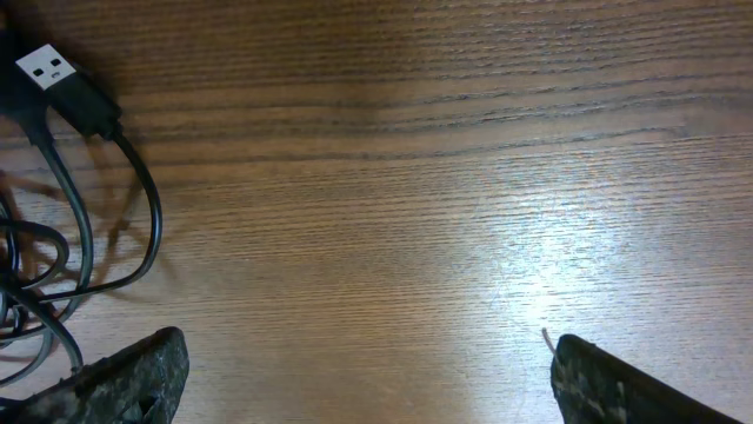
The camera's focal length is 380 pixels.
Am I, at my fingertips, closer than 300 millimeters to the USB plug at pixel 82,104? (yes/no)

yes

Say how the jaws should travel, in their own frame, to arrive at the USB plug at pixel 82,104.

left 99 millimeters, up 51 millimeters, forward 60 millimeters

